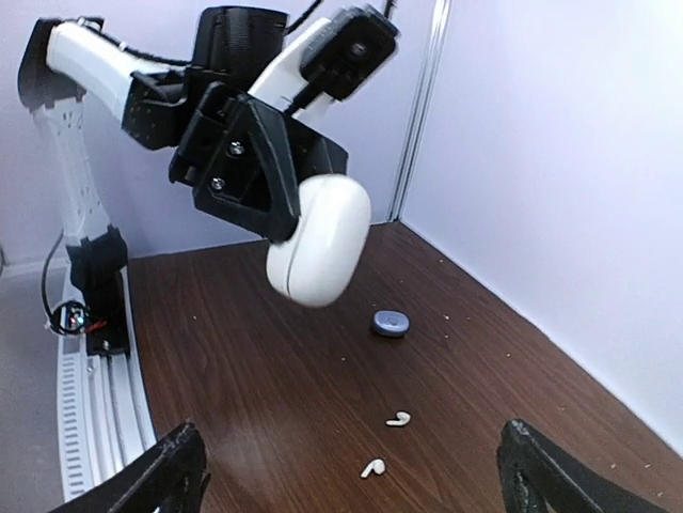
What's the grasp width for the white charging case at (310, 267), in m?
That'd be about 0.026m.
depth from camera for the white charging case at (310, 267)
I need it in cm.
Approximately 13.1cm.
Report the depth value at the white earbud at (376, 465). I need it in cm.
The depth is 37.9cm.
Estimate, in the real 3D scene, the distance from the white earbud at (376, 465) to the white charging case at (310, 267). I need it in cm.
That's roughly 35.2cm.
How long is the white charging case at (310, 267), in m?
0.050m or so.
